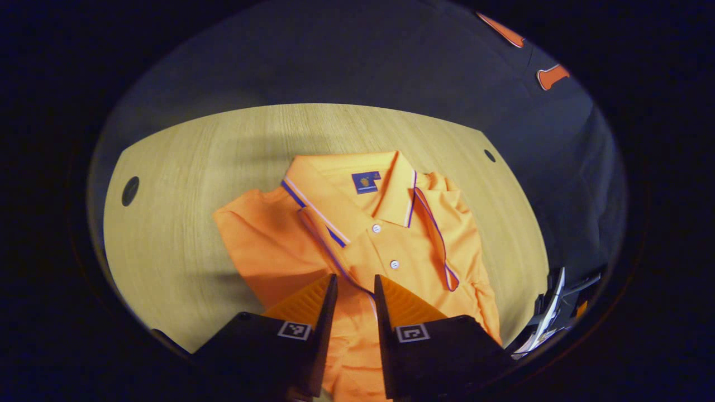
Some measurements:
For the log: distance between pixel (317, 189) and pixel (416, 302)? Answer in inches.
6.1 inches.

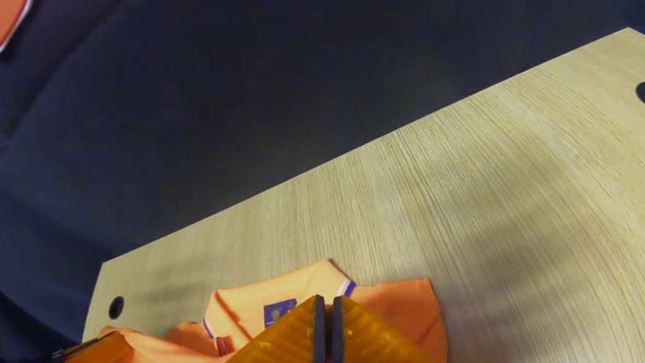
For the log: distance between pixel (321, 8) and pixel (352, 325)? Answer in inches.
9.8 inches.

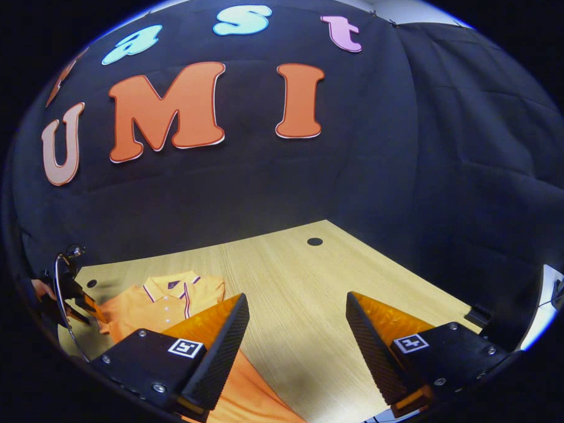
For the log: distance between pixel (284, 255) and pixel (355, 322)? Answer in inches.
18.7 inches.

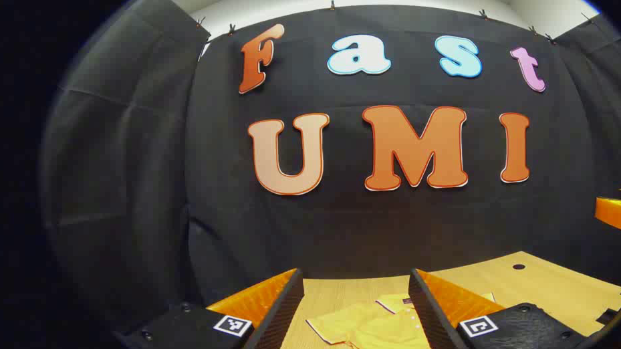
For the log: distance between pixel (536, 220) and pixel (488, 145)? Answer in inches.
18.7 inches.

